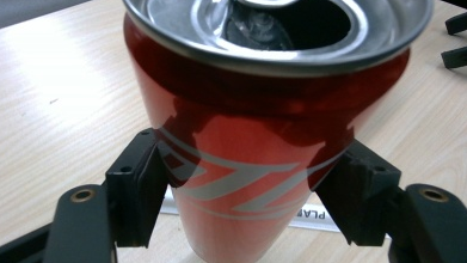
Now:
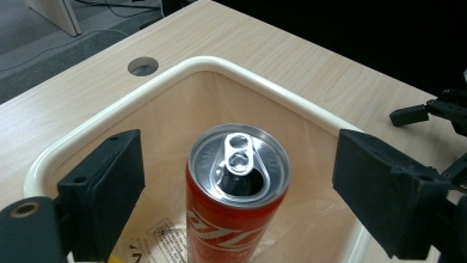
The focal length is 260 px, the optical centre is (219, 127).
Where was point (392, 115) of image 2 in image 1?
[448, 21]
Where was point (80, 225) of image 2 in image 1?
on the gripper
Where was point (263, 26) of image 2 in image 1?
out of view
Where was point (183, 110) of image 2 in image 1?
out of view
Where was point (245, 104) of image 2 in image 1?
out of view
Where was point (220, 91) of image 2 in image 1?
out of view
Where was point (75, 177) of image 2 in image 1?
on the gripper
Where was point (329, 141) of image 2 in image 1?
out of view
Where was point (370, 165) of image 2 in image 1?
on the gripper
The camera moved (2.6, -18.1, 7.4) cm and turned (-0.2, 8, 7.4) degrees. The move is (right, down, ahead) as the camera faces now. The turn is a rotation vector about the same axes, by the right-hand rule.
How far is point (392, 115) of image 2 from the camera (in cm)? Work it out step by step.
Same point in image 1: (448, 21)
Lens distortion: small
With the camera's turn undone = (448, 21) rotated by (0.2, -8, -7.4) degrees = (377, 7)
Disparity in y = 7 - 115 = -108 px
Pixels from centre = 7 - 127 = -120 px
Depth = (focal length · move down - pixels from centre · move ahead) / disparity = (260 · (-18.1) - (-120) · 7.4) / (-108) = (-4706 - (-888)) / (-108) = -3818 / (-108) = 35.4 cm
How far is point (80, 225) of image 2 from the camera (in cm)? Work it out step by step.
Same point in image 1: it moves with the camera, so can't triangulate
Estimated depth ≈ 6.6 cm
